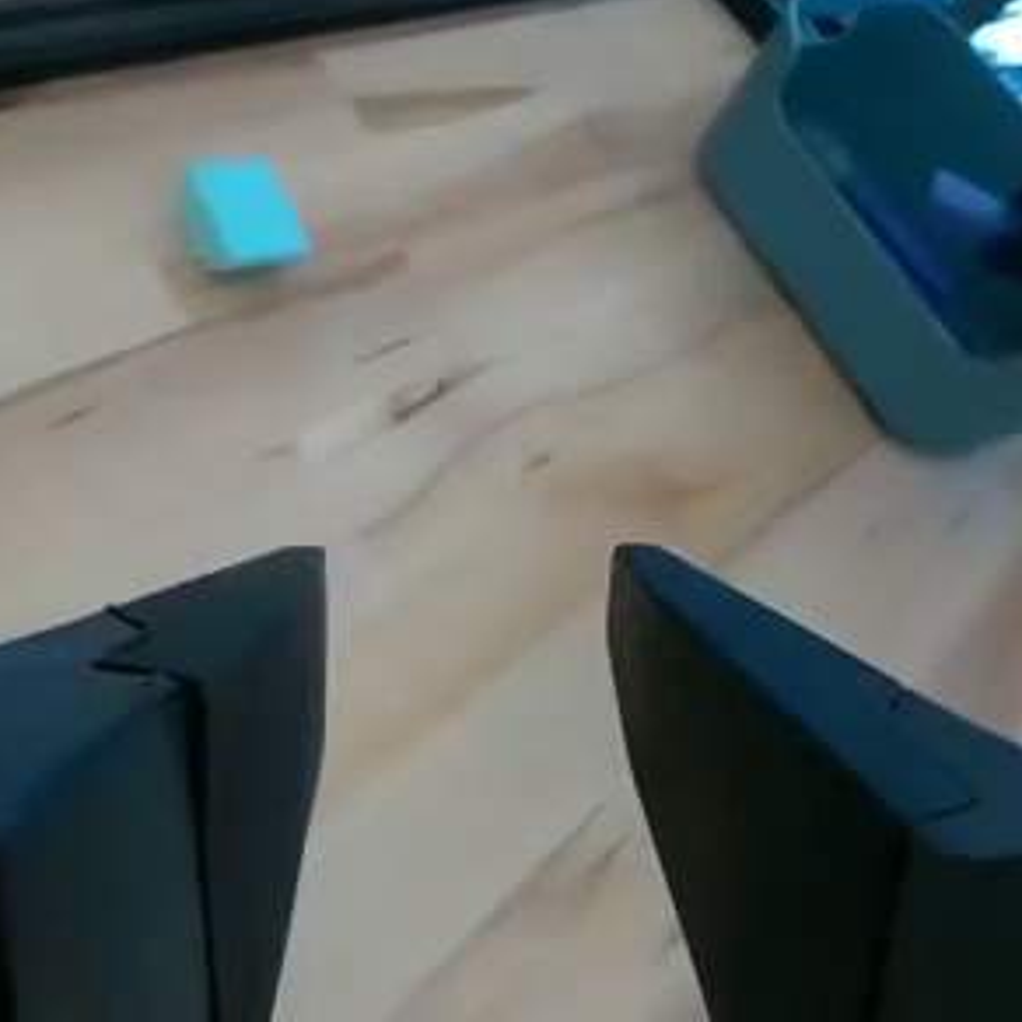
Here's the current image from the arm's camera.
What's the grasp width for the small cube at x=239, y=229, in centimeters? Round it.

4 cm

Range to the small cube at x=239, y=229, in centimeters? Round it.

34 cm

